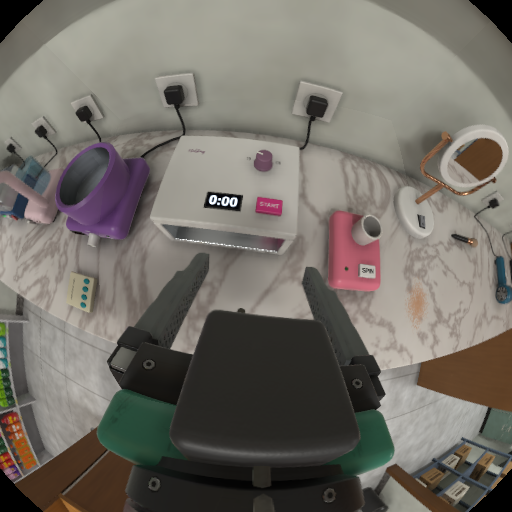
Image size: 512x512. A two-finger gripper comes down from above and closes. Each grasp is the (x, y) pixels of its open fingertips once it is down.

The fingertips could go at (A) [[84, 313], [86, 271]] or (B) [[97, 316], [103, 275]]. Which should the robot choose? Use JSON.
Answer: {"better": "A", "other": "misses"}

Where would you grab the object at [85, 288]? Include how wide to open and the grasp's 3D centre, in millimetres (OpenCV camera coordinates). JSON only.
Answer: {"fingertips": [[77, 311], [86, 271]], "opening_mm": 87, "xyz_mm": [-355, 72, 296]}

